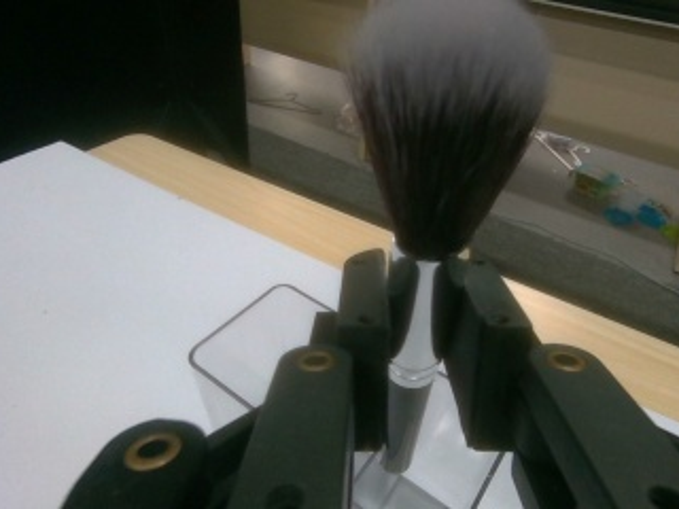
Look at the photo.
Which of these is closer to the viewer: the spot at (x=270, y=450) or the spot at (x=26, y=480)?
the spot at (x=270, y=450)
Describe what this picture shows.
A black robotic gripper holds a makeup brush upright, bristles up, over a clear container on a white surface at the edge of a light wooden table.
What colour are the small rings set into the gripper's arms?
Brass or gold
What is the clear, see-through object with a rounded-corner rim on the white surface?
It is a transparent, open-topped container.
